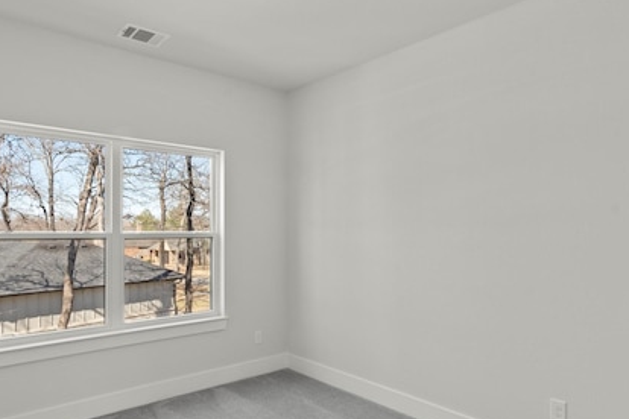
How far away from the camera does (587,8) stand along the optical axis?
2501 millimetres

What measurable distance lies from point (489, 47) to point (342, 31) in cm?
95

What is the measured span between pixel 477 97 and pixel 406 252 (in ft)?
3.79

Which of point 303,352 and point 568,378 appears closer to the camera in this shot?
point 568,378

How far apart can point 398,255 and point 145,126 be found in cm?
216

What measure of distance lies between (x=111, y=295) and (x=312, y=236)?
67.8 inches

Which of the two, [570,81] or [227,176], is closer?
[570,81]

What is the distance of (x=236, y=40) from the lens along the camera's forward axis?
10.8ft

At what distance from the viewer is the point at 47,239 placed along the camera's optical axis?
3.12 meters

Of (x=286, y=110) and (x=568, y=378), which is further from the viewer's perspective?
(x=286, y=110)

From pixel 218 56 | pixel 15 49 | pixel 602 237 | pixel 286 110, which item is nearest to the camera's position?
pixel 602 237

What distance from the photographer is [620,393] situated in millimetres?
2301

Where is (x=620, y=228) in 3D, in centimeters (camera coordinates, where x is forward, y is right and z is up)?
(234, 154, -10)

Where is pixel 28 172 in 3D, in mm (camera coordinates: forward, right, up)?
(3095, -1938, 247)

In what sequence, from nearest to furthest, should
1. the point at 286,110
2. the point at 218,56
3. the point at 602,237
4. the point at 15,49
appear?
the point at 602,237 → the point at 15,49 → the point at 218,56 → the point at 286,110

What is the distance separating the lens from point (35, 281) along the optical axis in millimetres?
3090

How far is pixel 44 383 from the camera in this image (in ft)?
9.79

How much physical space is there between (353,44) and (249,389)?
2815 millimetres

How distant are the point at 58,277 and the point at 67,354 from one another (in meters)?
0.54

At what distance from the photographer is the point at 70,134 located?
3.21 m

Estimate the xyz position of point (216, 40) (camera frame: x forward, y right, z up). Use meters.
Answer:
(3.30, -0.69, 1.19)

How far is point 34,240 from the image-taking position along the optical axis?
3.08m

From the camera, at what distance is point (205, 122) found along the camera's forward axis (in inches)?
153
